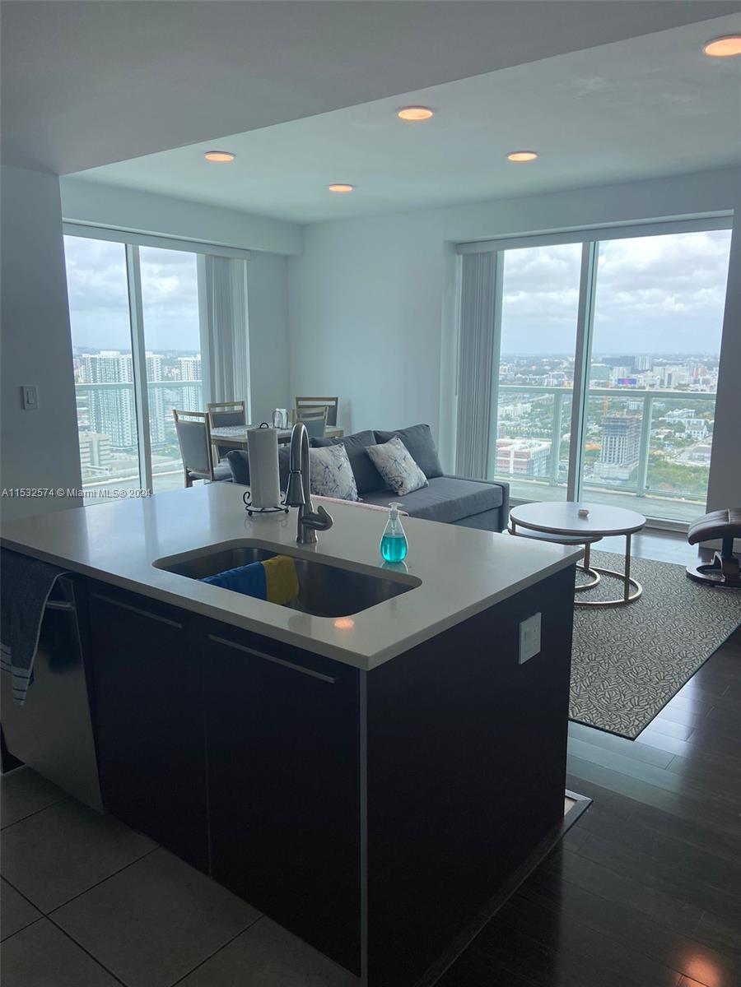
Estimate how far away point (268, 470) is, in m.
2.590
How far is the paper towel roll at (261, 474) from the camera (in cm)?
254.5
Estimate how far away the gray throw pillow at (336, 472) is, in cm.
447.7
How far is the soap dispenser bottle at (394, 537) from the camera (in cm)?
196.9
